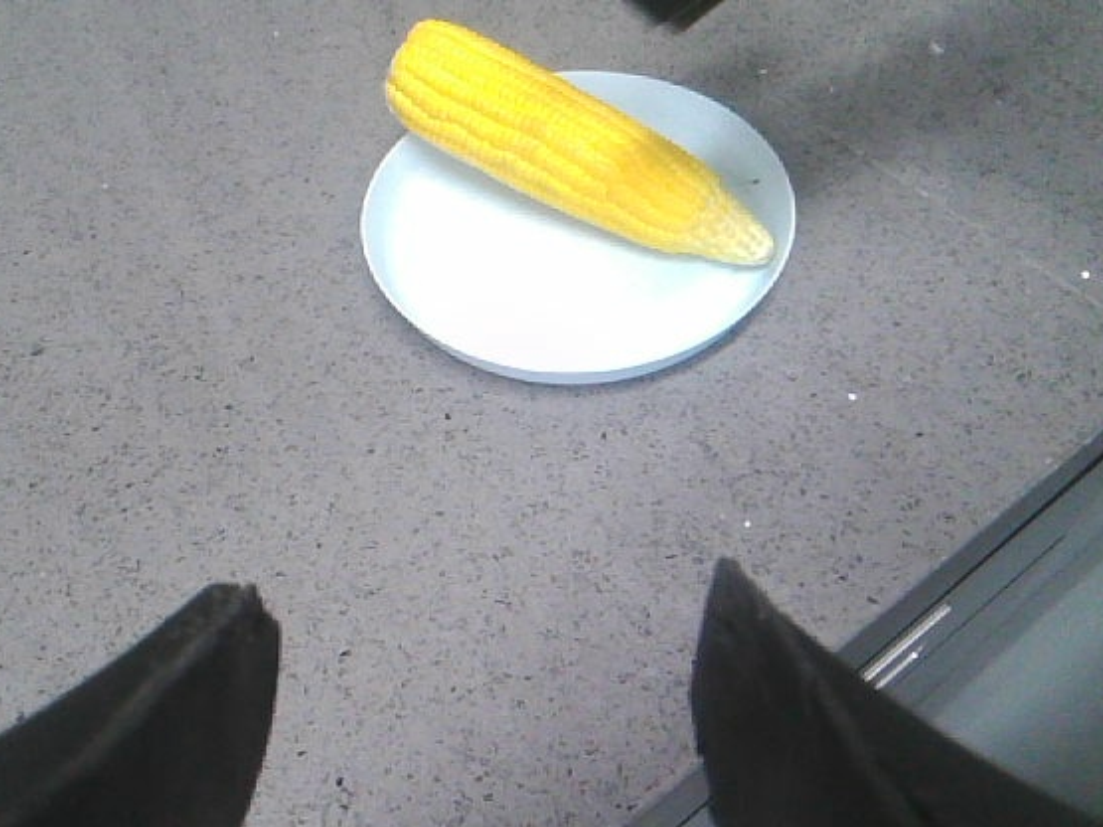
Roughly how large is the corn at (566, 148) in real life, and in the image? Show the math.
Actual size ≈ 17.9 cm
Opposite edges: (396, 56), (768, 258)
Apparent size = √((768 - 396)² + (258 - 56)²) = 423 px
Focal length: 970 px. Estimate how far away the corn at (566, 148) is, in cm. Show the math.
Distance = focal length × actual size / apparent size = 970 × 17.9 / 423 = 41.0 cm
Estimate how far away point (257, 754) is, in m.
0.113
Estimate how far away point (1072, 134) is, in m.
0.447
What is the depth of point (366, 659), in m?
0.329
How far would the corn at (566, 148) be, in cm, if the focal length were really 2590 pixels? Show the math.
Distance = focal length × actual size / apparent size = 2590 × 17.9 / 423 = 109.6 cm
